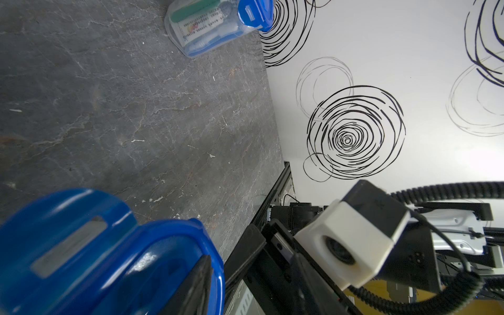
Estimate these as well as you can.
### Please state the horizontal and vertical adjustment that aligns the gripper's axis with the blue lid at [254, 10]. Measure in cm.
0.6 right and 14.3 up

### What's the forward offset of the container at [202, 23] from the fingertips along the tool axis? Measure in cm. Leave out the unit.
23.3

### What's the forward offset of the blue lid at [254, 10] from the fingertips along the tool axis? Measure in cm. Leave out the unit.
20.2

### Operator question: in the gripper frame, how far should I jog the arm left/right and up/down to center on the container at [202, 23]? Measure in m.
0.066 left and 0.135 up

